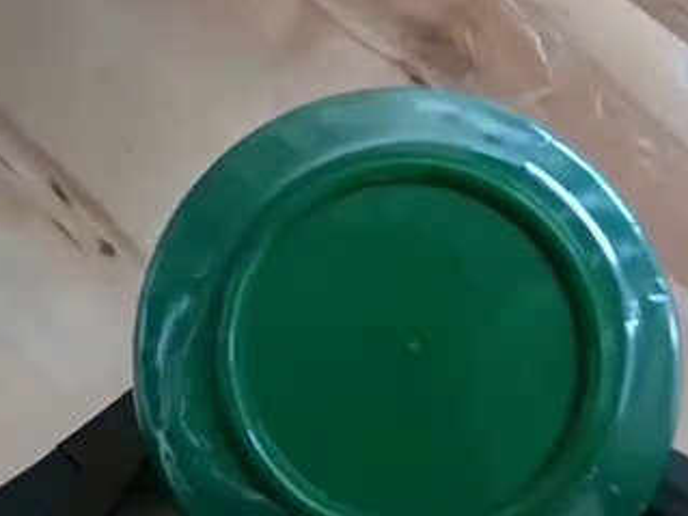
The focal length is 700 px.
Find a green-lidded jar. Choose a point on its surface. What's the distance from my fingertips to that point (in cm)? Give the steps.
Where the fingertips would meet: at (341, 388), depth ≈ 10.9 cm
Green-lidded jar: at (410, 348), depth ≈ 6.3 cm
Forward = object depth - fingertip depth = 6.3 - 10.9 = -4.6 cm
Right of the fingertips ≈ 0.2 cm
Down from the fingertips ≈ -1.1 cm
Straight-line distance = sqrt(forward^2 + right^2 + down^2) = sqrt((-4.6)^2 + 0.2^2 + (-1.1)^2) = 4.7 cm
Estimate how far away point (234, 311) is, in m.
0.064
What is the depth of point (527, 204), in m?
0.062
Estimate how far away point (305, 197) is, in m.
0.064
